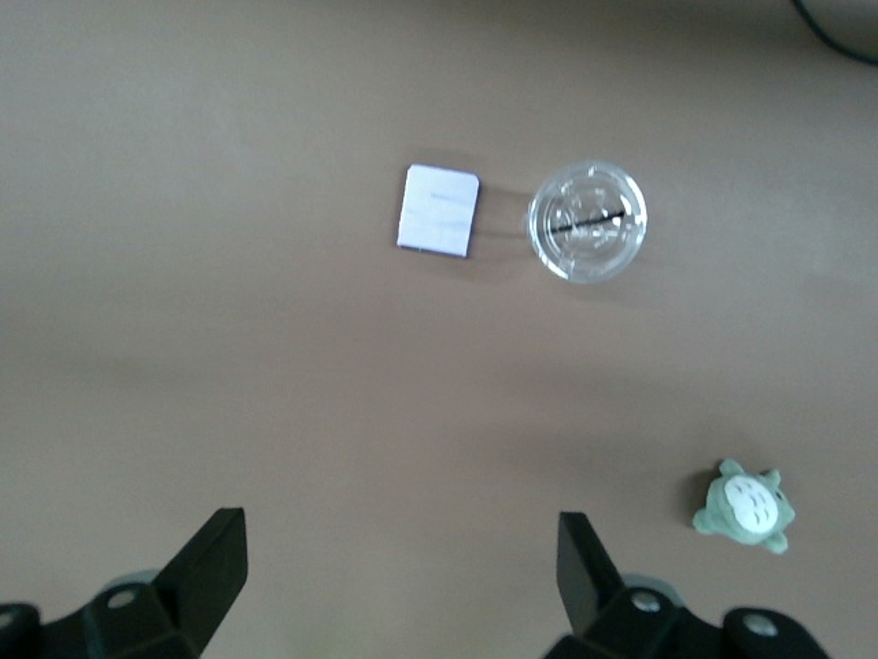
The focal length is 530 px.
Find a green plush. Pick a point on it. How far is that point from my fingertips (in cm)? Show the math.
Where the fingertips would meet: at (407, 525), depth ≈ 16.4 cm
Green plush: at (748, 508), depth ≈ 58.3 cm
Forward = object depth − fingertip depth = 58.3 − 16.4 = 41.9 cm
Right of the fingertips ≈ 35.0 cm
Down from the fingertips ≈ 13.6 cm
Straight-line distance = √(forward² + right² + down²) = √(41.9² + 35.0² + 13.6²) = 56.3 cm
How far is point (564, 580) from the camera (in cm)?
13.8
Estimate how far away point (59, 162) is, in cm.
54.6
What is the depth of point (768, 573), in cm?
67.3
